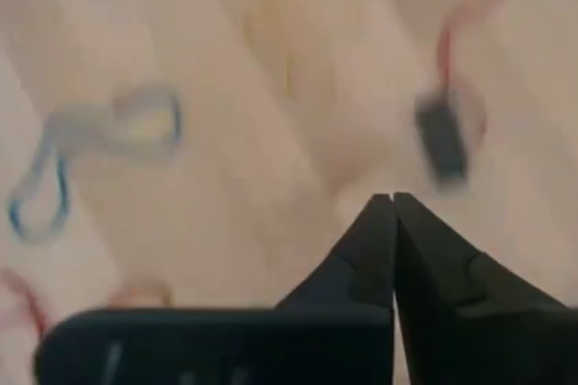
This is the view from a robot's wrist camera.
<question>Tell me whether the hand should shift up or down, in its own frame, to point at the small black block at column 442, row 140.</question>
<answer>Shift down.</answer>
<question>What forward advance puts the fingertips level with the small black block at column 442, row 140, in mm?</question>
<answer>155 mm ahead.</answer>
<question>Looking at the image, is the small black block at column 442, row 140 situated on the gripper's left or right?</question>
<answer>Right, that's it.</answer>
